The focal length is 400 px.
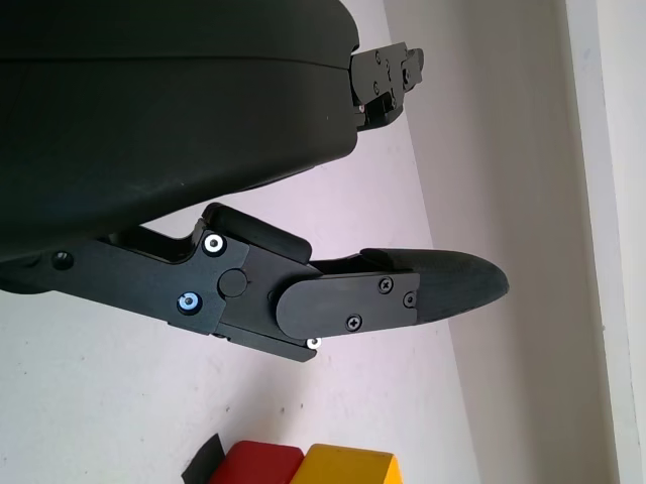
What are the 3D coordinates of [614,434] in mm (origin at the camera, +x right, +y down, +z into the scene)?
(408, 274, 551)

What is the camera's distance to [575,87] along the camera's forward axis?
0.429m

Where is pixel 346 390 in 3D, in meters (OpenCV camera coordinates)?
(0.020, 0.130, 0.339)

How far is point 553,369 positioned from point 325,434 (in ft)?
1.410

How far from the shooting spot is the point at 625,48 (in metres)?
0.411

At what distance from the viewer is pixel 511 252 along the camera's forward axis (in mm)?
537

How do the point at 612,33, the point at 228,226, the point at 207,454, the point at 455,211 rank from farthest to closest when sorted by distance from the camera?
the point at 455,211
the point at 612,33
the point at 207,454
the point at 228,226

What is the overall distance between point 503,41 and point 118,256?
0.509m

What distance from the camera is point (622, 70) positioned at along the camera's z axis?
0.414 meters

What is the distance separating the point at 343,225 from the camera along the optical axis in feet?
1.178

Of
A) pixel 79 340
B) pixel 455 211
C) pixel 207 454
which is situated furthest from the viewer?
pixel 455 211

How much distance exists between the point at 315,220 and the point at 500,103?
1.015ft

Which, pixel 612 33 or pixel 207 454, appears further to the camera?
pixel 612 33

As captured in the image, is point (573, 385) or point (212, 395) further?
point (573, 385)

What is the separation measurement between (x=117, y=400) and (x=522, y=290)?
0.529 metres

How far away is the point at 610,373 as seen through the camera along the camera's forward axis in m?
0.520

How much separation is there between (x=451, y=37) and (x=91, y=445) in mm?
516

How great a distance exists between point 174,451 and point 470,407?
593 mm

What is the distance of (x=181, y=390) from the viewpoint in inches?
7.78

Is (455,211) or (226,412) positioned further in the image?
(455,211)

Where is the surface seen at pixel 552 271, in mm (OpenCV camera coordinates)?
(305, 44, 523)

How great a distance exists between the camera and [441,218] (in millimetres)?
558

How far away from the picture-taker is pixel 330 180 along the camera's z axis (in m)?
0.344
